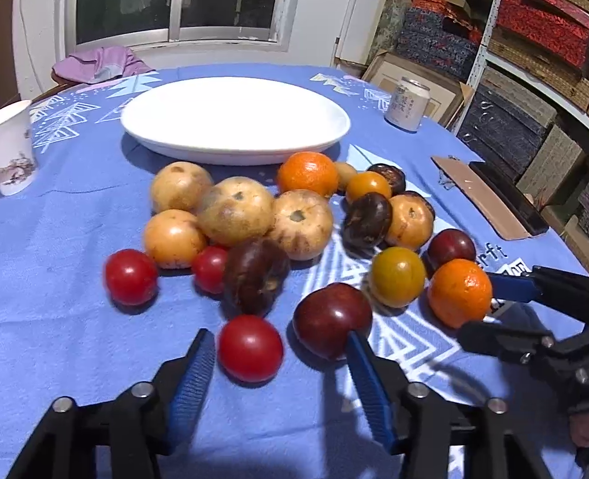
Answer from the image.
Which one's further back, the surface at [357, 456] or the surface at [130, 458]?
the surface at [357, 456]
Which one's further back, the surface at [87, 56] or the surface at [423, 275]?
the surface at [87, 56]
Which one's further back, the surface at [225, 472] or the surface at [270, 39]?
the surface at [270, 39]
